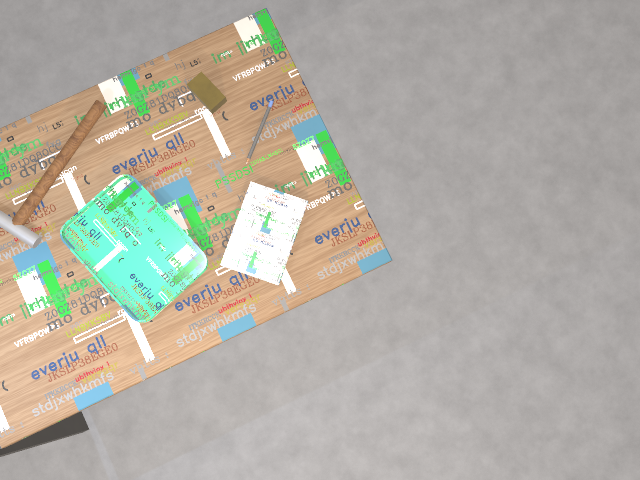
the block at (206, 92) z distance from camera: 1.69 metres
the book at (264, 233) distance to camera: 1.66 metres
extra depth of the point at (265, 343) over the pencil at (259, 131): 0.61 metres
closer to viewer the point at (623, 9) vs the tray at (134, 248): the tray at (134, 248)
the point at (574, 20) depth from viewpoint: 2.45 metres
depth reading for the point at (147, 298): 1.65 metres
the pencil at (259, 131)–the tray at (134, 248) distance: 0.34 metres
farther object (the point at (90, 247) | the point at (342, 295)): the point at (342, 295)
